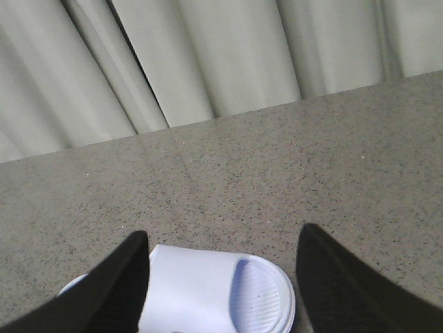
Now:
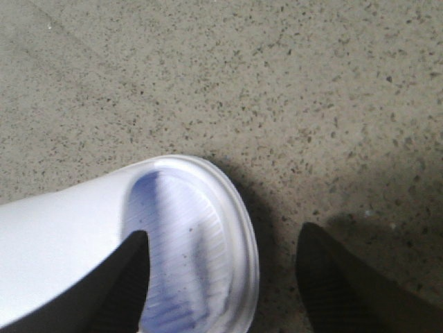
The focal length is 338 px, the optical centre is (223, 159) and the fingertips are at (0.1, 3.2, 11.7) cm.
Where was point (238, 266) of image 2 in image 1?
[284, 314]
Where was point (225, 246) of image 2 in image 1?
[278, 305]
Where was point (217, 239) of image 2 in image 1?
[274, 302]
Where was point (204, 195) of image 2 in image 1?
[272, 279]
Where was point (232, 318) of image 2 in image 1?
out of view
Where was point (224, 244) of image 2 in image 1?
[278, 304]
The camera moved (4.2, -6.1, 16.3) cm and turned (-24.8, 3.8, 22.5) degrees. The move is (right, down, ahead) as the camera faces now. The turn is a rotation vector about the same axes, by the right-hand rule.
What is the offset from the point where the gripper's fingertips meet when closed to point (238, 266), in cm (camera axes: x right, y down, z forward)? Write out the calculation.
Match in image 1: (284, 314)
Lens distortion: small
Without the rotation = (284, 314) rotated by (24.8, -3.8, -22.5) degrees = (280, 134)
Shift in y = 134 − 266 = -132 px
Pixels from centre = 134 − 159 = -25 px
Depth = (focal length × move down − pixels from centre × move ahead) / shift = (338 × (-6.1) − (-25) × 16.3) / (-132) = (-2061.8 − (-407.5)) / (-132) = -1654.3 / (-132) = 12.5 cm
Right of the camera = (x − centre x) × depth / focal length = (238 − 223) × 12.5 / 338 = 0.6 cm
Down from the camera = (y − centre y) × depth / focal length = (266 − 159) × 12.5 / 338 = 4.0 cm
From the fingertips = (right, down, depth) − fingertips = (0.6, 4.0, 12.5) − (0.1, 3.2, 11.7) = (0.5, 0.8, 0.8) cm
Would the fingertips close on that exact spot? yes
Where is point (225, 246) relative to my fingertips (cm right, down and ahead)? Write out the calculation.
Match in image 1: (278, 305)
Lens distortion: small
Without the rotation = (278, 305) rotated by (24.8, -3.8, -22.5) degrees = (273, 129)
Shift in y = 129 − 246 = -117 px
Pixels from centre = 129 − 159 = -30 px
Depth = (focal length × move down − pixels from centre × move ahead) / shift = (338 × (-6.1) − (-30) × 16.3) / (-117) = (-2061.8 − (-489)) / (-117) = -1572.8 / (-117) = 13.4 cm
Right of the camera = (x − centre x) × depth / focal length = (225 − 223) × 13.4 / 338 = 0.1 cm
Down from the camera = (y − centre y) × depth / focal length = (246 − 159) × 13.4 / 338 = 3.4 cm
From the fingertips = (right, down, depth) − fingertips = (0.1, 3.4, 13.4) − (0.1, 3.2, 11.7) = (0.0, 0.2, 1.7) cm
Would the fingertips close on that exact spot? maybe
